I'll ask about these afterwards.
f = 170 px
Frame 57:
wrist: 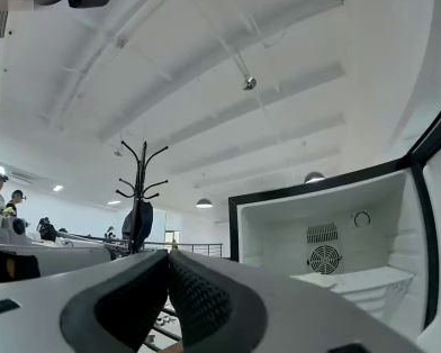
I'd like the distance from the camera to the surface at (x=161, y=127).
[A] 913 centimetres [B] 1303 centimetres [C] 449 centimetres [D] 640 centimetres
C
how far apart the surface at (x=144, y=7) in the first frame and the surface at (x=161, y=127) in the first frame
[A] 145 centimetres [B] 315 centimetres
B
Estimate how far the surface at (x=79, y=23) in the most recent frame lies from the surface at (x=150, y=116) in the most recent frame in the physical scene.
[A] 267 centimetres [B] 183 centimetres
A
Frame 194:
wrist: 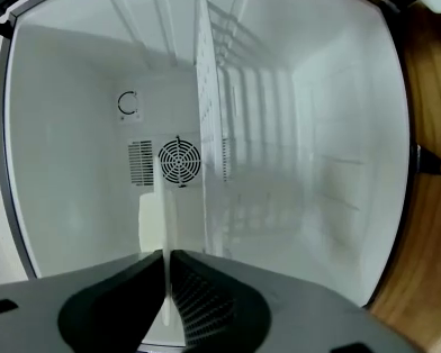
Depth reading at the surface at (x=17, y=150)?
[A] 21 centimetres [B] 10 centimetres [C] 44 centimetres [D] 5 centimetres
B
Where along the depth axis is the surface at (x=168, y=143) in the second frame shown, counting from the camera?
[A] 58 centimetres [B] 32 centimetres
B
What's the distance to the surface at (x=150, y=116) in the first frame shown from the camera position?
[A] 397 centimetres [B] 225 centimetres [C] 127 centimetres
A
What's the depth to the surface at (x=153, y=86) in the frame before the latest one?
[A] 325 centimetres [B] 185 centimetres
A
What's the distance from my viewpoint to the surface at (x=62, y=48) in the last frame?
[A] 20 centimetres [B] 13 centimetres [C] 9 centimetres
B
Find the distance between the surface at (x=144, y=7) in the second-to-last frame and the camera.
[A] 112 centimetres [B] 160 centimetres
B
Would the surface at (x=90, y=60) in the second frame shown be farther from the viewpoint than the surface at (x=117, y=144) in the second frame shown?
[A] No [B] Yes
A
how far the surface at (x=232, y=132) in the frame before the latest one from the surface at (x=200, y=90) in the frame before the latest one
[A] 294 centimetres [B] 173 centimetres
B
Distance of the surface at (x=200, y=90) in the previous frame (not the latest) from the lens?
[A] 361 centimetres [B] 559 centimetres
A
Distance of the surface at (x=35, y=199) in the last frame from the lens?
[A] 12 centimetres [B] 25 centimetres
A
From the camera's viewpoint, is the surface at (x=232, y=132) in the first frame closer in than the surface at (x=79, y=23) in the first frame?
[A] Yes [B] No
B
